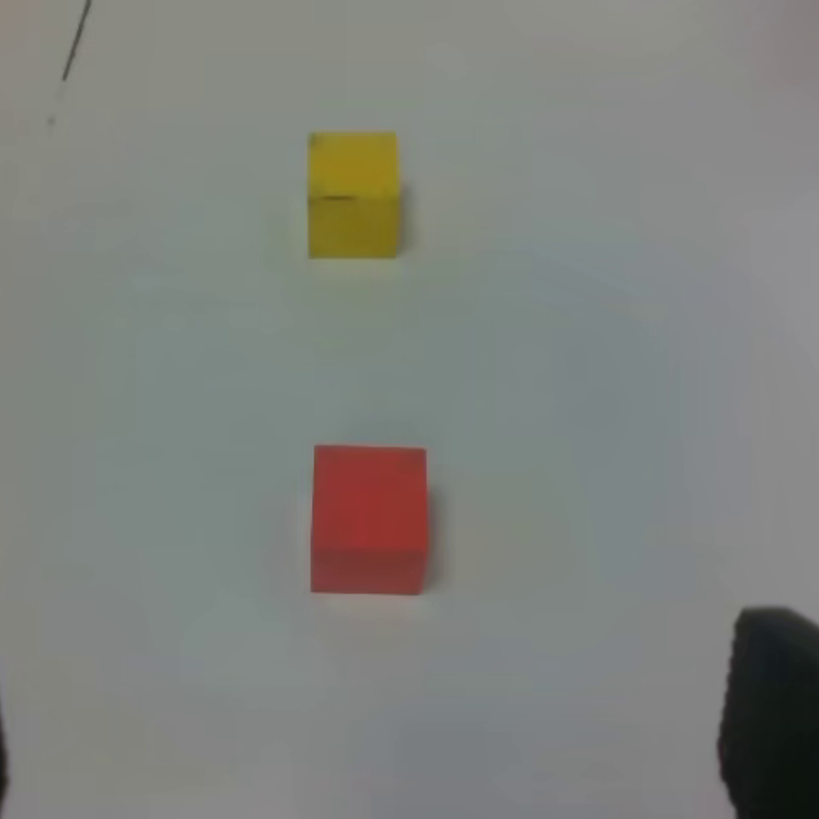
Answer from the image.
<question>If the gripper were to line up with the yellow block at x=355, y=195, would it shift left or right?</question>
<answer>right</answer>
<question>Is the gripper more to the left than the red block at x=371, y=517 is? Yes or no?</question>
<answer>yes</answer>
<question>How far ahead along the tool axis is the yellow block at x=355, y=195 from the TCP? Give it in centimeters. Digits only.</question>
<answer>35.0</answer>
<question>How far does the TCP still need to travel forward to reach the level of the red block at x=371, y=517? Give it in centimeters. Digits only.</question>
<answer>21.5</answer>
